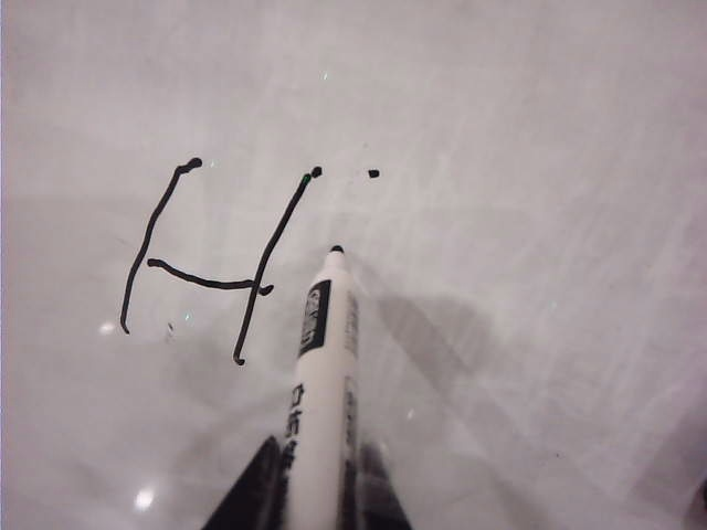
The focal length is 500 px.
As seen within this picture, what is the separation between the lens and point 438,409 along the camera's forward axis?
18.5 cm

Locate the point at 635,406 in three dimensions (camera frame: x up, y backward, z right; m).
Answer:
(-0.048, -0.167, 0.091)

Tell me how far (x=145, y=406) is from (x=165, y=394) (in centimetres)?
1.3

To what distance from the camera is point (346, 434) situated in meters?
0.10

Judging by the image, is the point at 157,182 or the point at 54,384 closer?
the point at 157,182

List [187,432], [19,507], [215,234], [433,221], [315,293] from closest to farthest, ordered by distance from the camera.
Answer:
[315,293], [433,221], [215,234], [187,432], [19,507]

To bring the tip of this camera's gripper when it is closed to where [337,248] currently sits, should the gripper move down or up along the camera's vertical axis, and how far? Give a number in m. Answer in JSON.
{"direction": "up", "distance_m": 0.042}

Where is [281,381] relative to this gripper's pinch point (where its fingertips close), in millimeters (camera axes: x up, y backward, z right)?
(-10, -103, -22)

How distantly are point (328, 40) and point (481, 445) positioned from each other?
14.9 cm

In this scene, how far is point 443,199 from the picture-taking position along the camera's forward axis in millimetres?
162

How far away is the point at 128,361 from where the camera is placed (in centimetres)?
21.4

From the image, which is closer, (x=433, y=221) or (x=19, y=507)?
(x=433, y=221)

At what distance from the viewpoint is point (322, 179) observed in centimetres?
17.0

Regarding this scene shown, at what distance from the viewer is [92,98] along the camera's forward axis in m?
0.18

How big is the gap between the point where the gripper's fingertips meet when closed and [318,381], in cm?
1.8

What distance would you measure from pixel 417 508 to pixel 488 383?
0.06m

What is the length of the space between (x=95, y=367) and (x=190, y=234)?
3.25 inches

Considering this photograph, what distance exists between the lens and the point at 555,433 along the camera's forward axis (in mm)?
177

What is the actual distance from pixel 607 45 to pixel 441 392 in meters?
0.12

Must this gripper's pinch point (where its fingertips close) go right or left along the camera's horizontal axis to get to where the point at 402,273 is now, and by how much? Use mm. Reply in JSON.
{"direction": "right", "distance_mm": 24}

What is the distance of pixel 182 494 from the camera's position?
23.1 cm

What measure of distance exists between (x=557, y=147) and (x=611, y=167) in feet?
0.05

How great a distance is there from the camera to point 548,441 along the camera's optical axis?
17.8 centimetres

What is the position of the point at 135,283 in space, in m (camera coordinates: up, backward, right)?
(-0.008, -0.201, -0.089)

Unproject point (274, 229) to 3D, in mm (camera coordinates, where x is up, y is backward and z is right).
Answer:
(12, -179, -31)

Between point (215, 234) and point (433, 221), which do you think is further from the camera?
point (215, 234)

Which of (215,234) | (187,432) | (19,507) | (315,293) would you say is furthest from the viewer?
(19,507)
